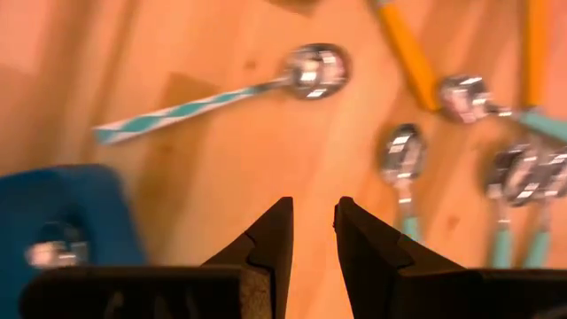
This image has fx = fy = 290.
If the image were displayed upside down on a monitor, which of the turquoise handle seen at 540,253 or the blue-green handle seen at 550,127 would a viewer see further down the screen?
the blue-green handle
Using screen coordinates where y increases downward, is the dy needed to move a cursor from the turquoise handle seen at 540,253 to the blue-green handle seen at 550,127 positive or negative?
negative
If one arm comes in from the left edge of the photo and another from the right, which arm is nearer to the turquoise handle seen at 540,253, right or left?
right
